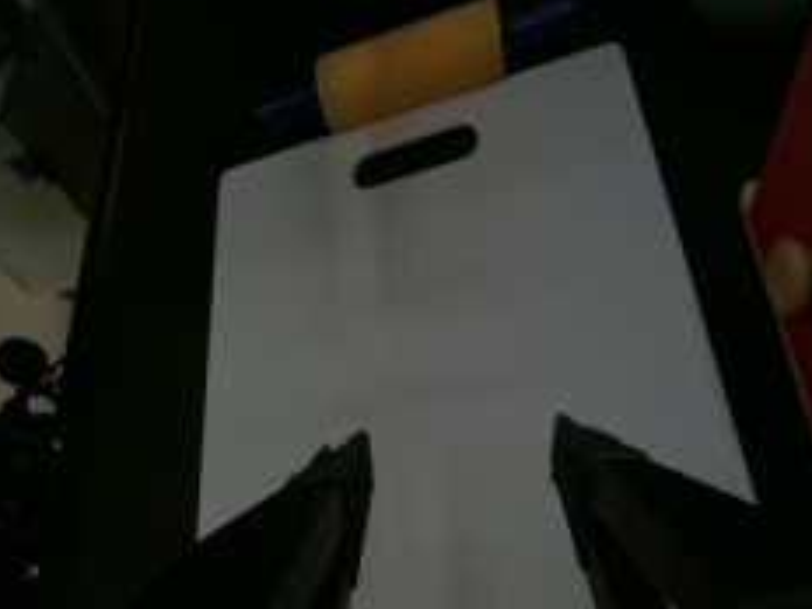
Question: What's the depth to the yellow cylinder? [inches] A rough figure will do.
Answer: 12 in

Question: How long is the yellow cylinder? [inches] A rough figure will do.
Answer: 4 in

